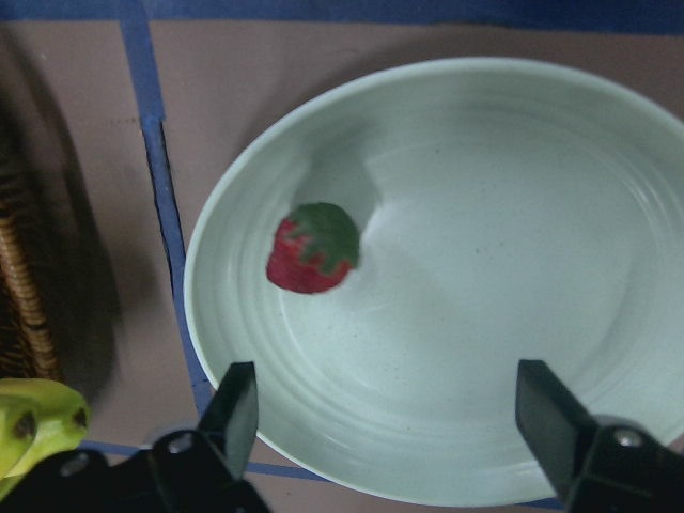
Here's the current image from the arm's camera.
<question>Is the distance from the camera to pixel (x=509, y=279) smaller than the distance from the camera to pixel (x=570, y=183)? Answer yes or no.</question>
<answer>no</answer>
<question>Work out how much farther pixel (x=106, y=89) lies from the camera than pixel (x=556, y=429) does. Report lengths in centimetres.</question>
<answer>~5.4 centimeters</answer>
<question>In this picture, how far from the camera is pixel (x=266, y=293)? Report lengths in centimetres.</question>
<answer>~19.8 centimeters</answer>
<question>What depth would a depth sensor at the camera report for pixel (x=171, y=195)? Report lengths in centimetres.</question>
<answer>~19.0 centimeters</answer>
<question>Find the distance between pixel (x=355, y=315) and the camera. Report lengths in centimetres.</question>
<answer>~20.4 centimeters</answer>
